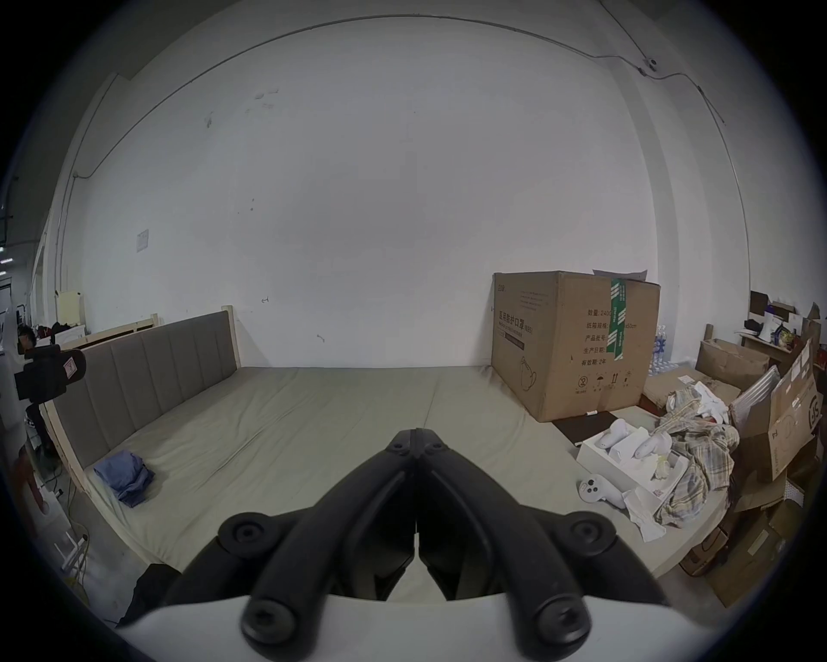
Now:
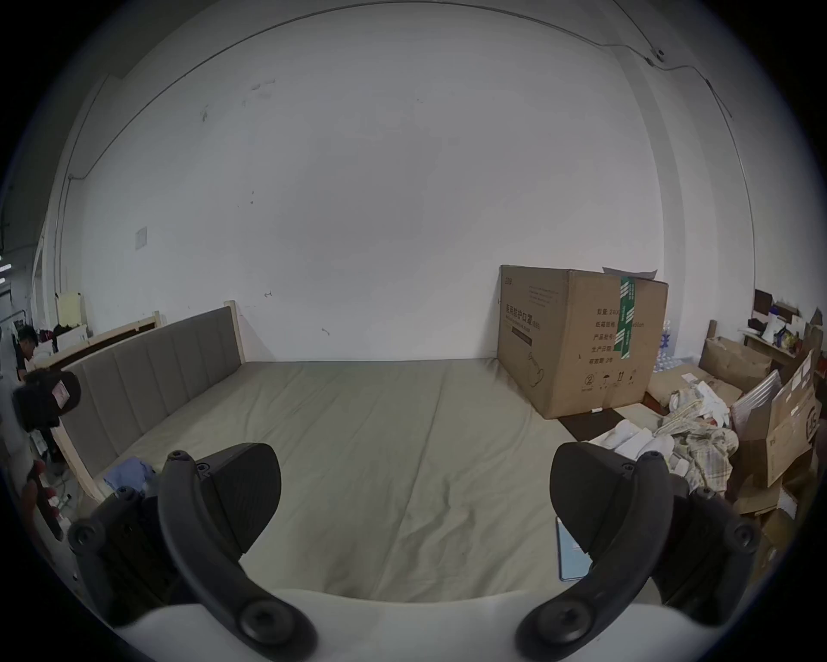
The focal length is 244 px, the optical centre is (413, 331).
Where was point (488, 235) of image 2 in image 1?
[481, 244]
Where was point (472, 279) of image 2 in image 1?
[466, 286]
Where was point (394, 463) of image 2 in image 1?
hidden
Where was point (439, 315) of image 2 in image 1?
[432, 322]
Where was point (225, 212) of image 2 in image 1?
[224, 218]
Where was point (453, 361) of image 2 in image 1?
[447, 368]
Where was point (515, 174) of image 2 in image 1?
[507, 183]
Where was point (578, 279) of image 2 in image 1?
[568, 281]
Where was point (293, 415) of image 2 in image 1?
[285, 417]
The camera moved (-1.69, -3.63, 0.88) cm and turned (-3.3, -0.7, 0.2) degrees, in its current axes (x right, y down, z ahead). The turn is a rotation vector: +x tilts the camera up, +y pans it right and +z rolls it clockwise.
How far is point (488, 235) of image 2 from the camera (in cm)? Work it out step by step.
In image 1: (481, 244)
Lens distortion: small
With the camera's turn undone = (481, 244) rotated by (3.3, 0.7, -0.2) degrees = (485, 227)
Shift in y = 227 - 235 = -8 px, too small to triangulate
Depth ≈ 113.4 cm
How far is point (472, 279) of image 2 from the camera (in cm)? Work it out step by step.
In image 1: (466, 286)
Lens distortion: small
With the camera's turn undone = (466, 286) rotated by (3.3, 0.7, -0.2) degrees = (470, 271)
Shift in y = 271 - 279 = -8 px, too small to triangulate
Depth ≈ 119.4 cm
